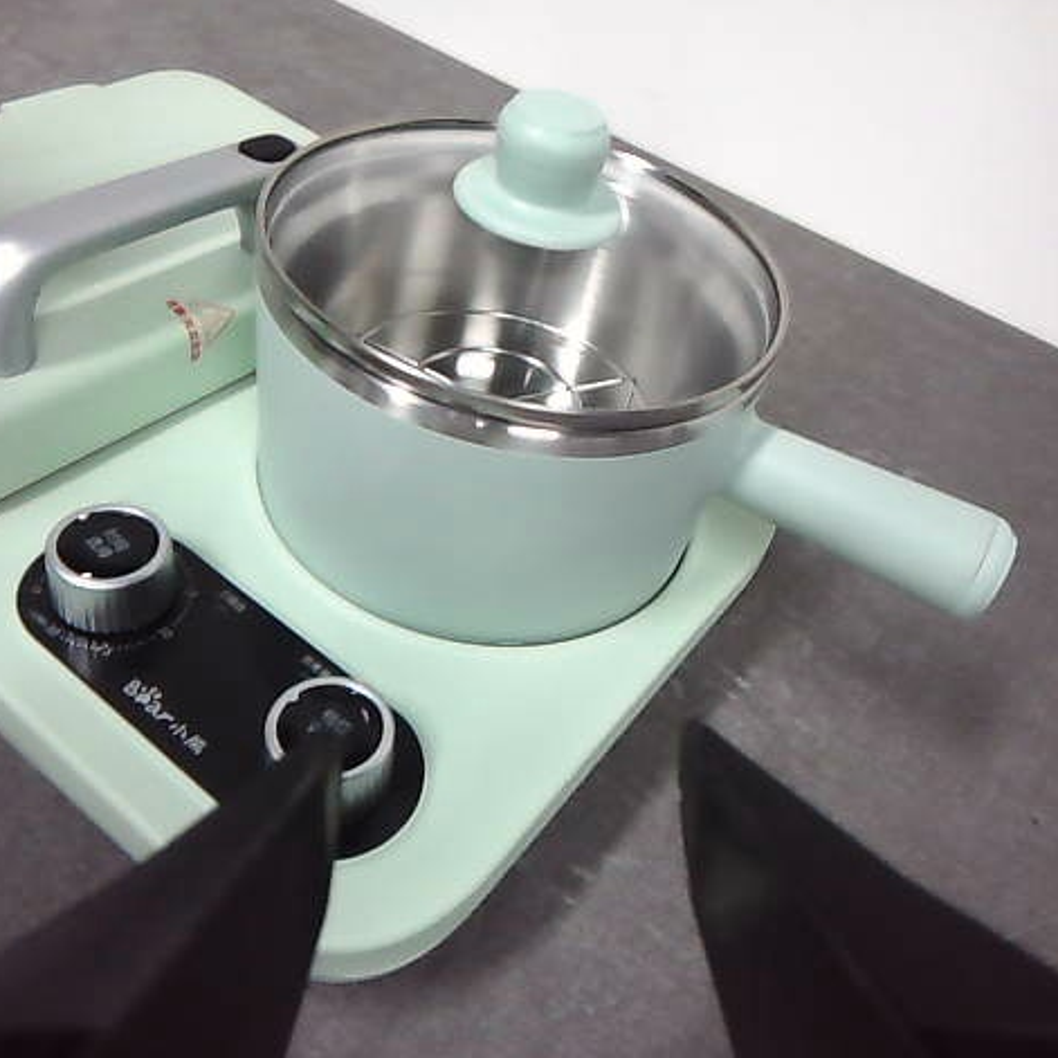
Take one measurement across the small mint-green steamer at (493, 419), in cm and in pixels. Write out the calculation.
Physical span ≈ 17.3 cm
Opposite edges: (320, 579), (720, 211)
Span in the image = √((720 − 320)² + (579 − 211)²) = 544 px
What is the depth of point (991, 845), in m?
0.35
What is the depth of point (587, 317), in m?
0.36
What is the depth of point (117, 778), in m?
0.26
